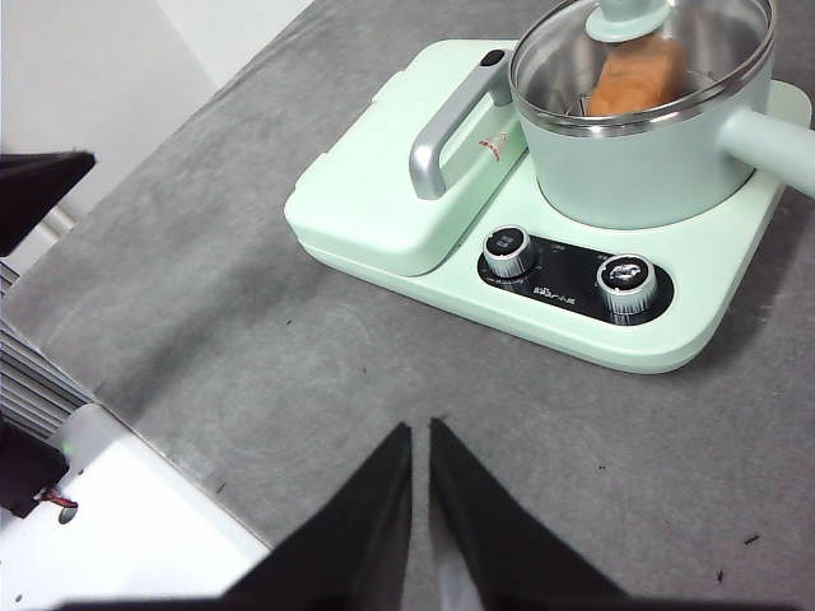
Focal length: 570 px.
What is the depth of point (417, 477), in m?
0.396
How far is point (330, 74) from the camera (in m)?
0.820
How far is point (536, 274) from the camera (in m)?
0.395
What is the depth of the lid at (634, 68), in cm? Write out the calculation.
True size ≈ 15.0 cm
Endpoints: (511, 68), (759, 68)
Size in the image = 759 − 511 = 248 px
Distance from the camera = focal length × true size / size in the image = 570 × 15.0 / 248 = 34.5 cm
